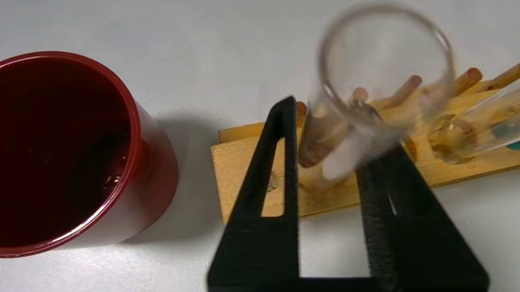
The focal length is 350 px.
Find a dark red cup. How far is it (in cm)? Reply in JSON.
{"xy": [46, 156], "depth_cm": 19.2}
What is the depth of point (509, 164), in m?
0.15
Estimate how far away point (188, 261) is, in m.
0.21
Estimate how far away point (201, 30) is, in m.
0.27
